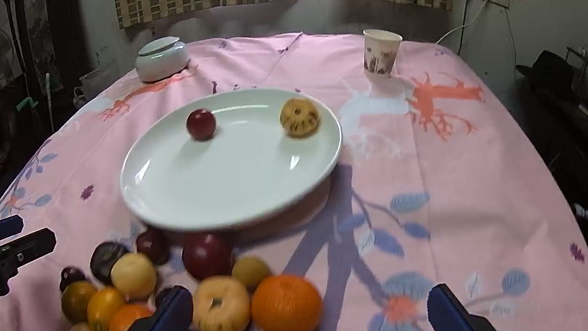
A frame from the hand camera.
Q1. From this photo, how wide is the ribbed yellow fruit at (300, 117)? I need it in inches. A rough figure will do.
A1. 2 inches

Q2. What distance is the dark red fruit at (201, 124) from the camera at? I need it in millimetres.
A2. 322 millimetres

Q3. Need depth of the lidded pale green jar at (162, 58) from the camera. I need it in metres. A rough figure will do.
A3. 0.51 metres

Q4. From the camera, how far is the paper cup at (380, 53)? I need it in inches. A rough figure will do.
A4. 17 inches

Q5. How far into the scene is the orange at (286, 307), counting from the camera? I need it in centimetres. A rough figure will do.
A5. 16 centimetres

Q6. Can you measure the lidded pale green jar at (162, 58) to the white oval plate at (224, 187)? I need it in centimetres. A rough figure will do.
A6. 47 centimetres

